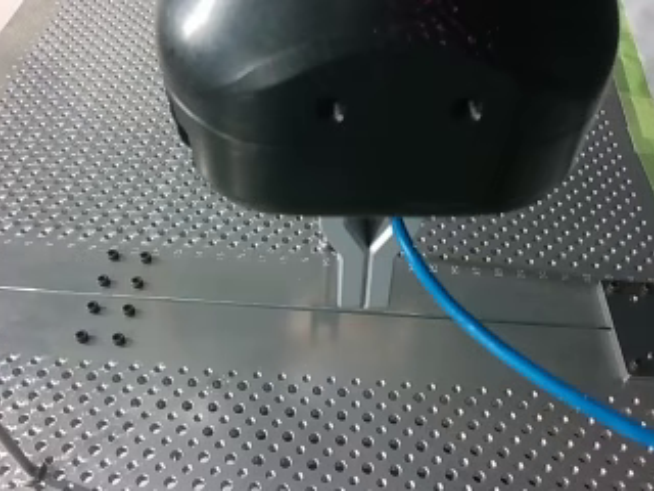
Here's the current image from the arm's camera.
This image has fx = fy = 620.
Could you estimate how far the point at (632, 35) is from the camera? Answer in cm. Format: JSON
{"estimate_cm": 86.5}

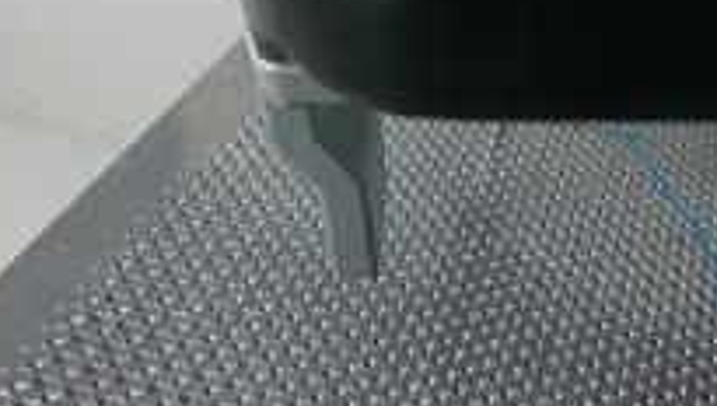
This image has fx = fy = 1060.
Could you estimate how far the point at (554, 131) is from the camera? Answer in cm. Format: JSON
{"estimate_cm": 93.6}

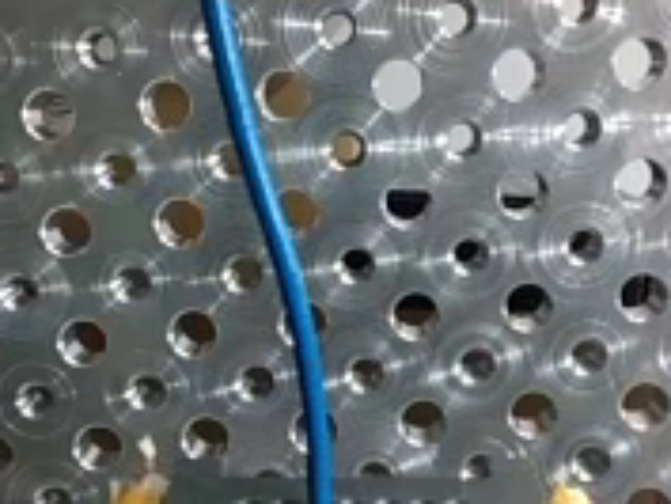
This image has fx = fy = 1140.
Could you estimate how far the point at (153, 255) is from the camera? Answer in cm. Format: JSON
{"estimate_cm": 20.2}

